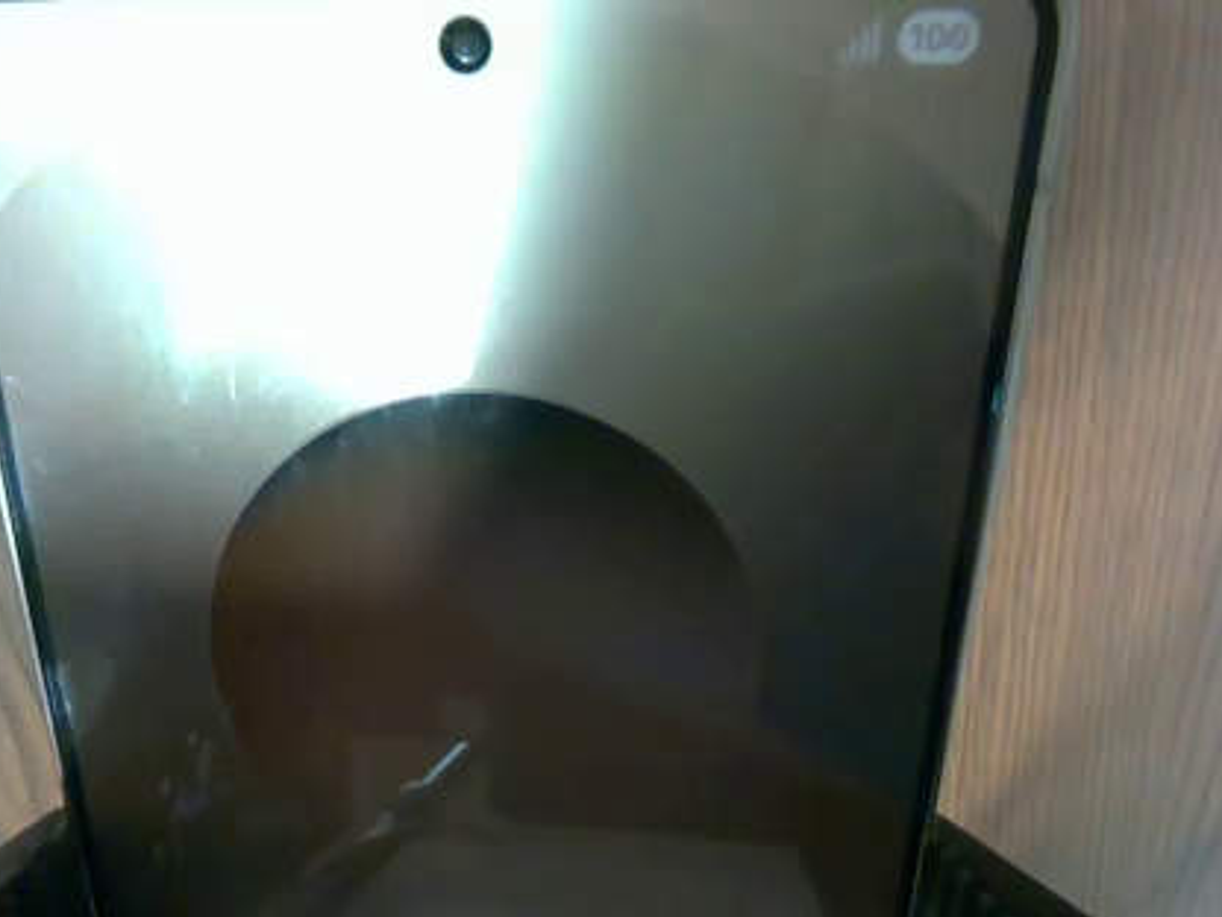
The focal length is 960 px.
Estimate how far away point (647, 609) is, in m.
0.078
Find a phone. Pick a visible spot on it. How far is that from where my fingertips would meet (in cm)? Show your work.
Where the fingertips would meet: at (514, 869), depth ~ 9.5 cm
Phone: at (494, 298), depth ~ 7.0 cm
Forward = object depth - fingertip depth = 7.0 - 9.5 = -2.5 cm
Right of the fingertips ~ -0.1 cm
Down from the fingertips ~ -5.1 cm
Total distance = sqrt(forward**2 + right**2 + down**2) = sqrt((-2.5)**2 + (-0.1)**2 + (-5.1)**2) = 5.7 cm
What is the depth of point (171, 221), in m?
0.068
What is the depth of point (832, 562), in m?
0.076
